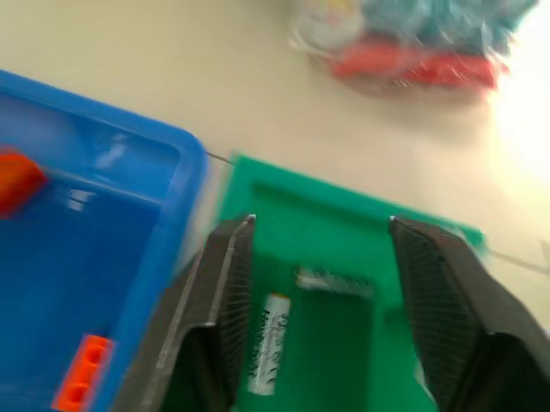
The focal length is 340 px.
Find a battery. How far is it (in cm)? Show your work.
Pixel: (265, 354)
Edges: (259, 395), (279, 293)
Size in the image = sqrt((279 - 259)**2 + (395 - 293)**2) = 104 px
Physical size ~ 5.2 cm
Depth = focal length * physical size / size in the image = 340 * 5.2 / 104 = 17.0 cm
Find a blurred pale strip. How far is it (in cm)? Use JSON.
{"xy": [332, 279], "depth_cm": 19.4}
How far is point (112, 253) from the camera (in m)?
0.17
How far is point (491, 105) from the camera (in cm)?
32.7
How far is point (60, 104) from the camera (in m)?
0.15
